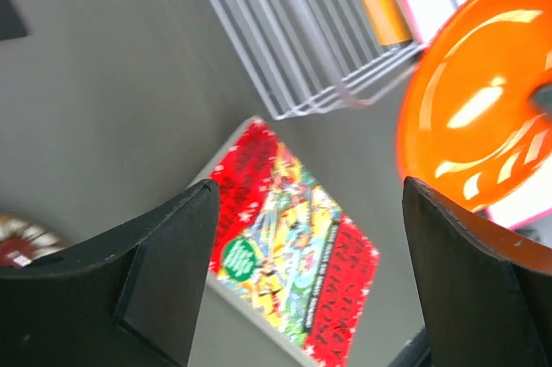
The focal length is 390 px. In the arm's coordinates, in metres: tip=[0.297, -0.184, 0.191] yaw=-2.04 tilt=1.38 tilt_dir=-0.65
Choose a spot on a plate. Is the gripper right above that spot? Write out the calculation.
Plate: at (474, 138)
Going straight down, the gripper lands at: (141, 244)
Gap right in the picture: about 0.138 m
Gap up in the picture: about 0.061 m
Picture right, in the arm's axes = (cos(yaw), sin(yaw)) = (cos(-2.04), sin(-2.04)) = (-0.452, -0.892)
Picture up, in the arm's axes = (-sin(yaw), cos(yaw)) = (0.892, -0.452)
Move = gap right * picture right + gap up * picture up = 0.138 * (-0.452, -0.892) + 0.061 * (0.892, -0.452) = (-0.008, -0.151) m
Goal = tip + move = (0.297, -0.184) + (-0.008, -0.151) = (0.289, -0.335) m
Distance to move = sqrt((-0.008)^2 + (-0.151)^2) = 0.151 m
Lined up (within 0.02 m)? 0.151 >= 0.02, so no
